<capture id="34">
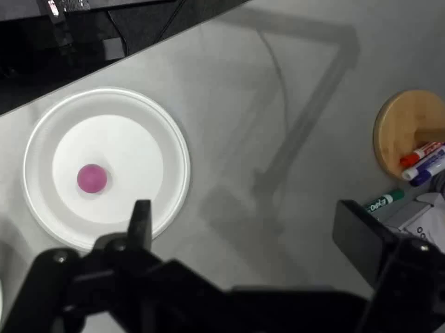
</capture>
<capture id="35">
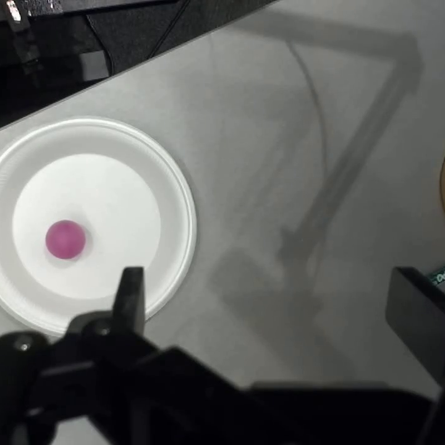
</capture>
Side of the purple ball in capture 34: left.
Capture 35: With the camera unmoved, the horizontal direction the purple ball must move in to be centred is right.
